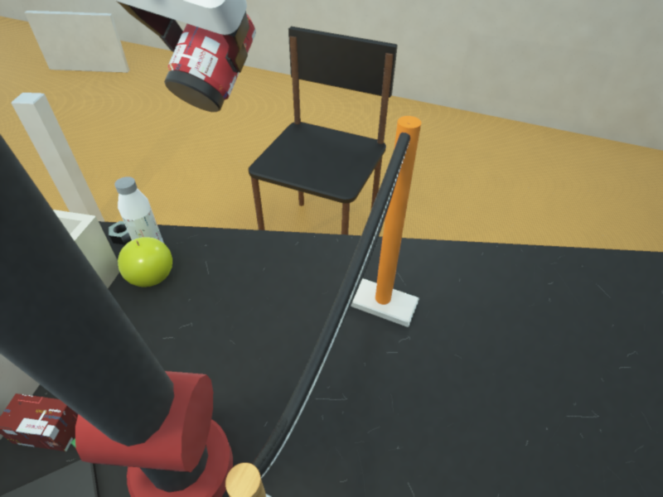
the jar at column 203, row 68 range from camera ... 19.3 inches
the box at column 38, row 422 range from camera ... 20.6 inches
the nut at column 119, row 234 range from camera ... 31.1 inches
